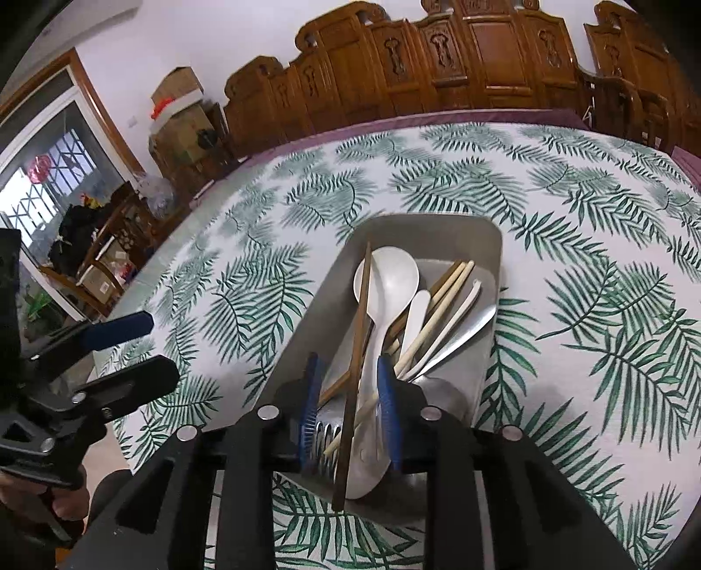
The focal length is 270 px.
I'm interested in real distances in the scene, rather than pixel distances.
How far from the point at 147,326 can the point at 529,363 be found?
27.4 cm

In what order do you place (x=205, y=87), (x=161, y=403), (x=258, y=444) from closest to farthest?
(x=258, y=444)
(x=161, y=403)
(x=205, y=87)

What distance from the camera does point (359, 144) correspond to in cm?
55.7

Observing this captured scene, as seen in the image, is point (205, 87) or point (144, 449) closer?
point (144, 449)

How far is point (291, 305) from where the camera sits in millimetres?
281

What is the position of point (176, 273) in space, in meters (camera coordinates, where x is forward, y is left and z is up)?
(0.488, 0.365, 0.048)

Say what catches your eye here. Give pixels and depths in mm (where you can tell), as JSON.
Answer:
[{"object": "dark chopstick", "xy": [357, 351]}, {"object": "tray", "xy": [443, 228], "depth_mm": 213}]

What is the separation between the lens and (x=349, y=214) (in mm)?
357

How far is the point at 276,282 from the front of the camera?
1.040 ft

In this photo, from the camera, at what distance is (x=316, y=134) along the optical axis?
1319 millimetres

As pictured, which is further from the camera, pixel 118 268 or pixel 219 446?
pixel 118 268

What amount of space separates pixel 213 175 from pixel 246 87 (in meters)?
0.658

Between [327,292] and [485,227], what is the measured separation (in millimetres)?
132

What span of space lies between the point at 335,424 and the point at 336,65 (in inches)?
58.68

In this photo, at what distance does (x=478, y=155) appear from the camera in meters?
0.349

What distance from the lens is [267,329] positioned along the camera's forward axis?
272 mm

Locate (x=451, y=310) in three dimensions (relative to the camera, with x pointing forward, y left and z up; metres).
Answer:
(0.201, -0.081, -0.011)

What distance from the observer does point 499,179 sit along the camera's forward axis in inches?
11.58
